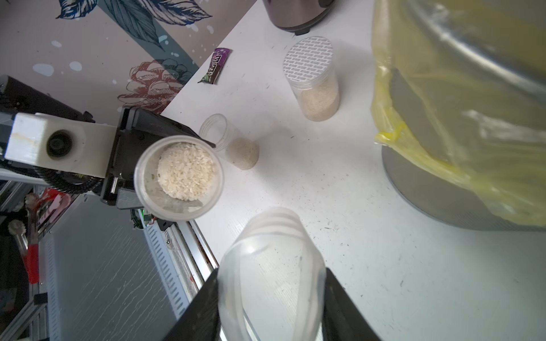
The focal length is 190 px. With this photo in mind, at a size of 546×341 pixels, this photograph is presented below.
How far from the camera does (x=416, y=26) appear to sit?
94 millimetres

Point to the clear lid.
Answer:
(272, 266)

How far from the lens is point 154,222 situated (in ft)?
1.62

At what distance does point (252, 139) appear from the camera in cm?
45.9

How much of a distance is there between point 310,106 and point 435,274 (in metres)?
0.31

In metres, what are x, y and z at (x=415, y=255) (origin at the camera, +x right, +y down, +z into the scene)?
(0.211, 0.119, 0.279)

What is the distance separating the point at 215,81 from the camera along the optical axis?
0.58 metres

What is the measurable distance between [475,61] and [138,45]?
2.434 feet

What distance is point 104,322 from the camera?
45.5cm

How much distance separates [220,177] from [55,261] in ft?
2.67

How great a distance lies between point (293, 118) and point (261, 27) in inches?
13.03

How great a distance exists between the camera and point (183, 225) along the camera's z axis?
458 millimetres

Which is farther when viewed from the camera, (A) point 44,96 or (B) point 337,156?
(B) point 337,156

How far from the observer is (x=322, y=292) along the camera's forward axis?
0.08m

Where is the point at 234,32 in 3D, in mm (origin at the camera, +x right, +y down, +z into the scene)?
(-120, -411, 619)

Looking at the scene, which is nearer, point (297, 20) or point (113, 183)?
point (113, 183)

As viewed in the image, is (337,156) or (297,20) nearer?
(337,156)

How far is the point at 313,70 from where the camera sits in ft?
0.98
